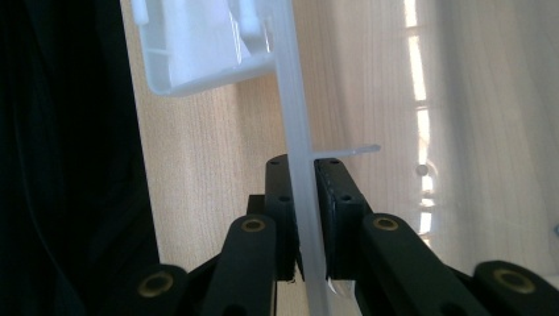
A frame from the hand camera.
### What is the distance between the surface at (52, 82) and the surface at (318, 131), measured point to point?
Approximately 17.3 centimeters.

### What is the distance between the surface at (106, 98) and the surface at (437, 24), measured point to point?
Approximately 22.2 centimeters.

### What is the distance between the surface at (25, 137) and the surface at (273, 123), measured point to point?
Approximately 14.9 centimeters.

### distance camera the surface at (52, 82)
The depth is 18.3 centimeters.

